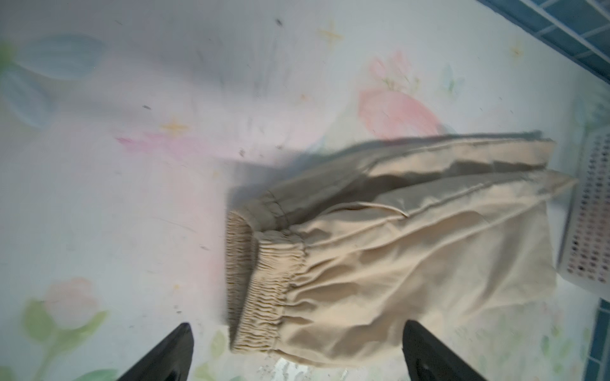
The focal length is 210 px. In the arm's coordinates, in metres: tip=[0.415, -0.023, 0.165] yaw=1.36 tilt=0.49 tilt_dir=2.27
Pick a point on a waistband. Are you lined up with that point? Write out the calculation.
Waistband: pixel (260, 283)
Where the gripper would land: (260, 261)
Offset right in the picture ~ 0.001 m
Offset up in the picture ~ -0.020 m
Picture right, in the arm's axes = (cos(yaw), sin(yaw)) = (cos(1.36), sin(1.36)) = (0.209, 0.978)
Picture up, in the arm's axes = (-sin(yaw), cos(yaw)) = (-0.978, 0.209)
Move = offset right * picture right + offset up * picture up = 0.001 * (0.209, 0.978) + (-0.020) * (-0.978, 0.209) = (0.020, -0.003) m
Goal = tip + move = (0.415, -0.023) + (0.020, -0.003) = (0.435, -0.026) m
Length of the move = sqrt(0.020**2 + (-0.003)**2) = 0.02022 m
Lined up (within 0.02 m)? 0.02022 >= 0.02, so no
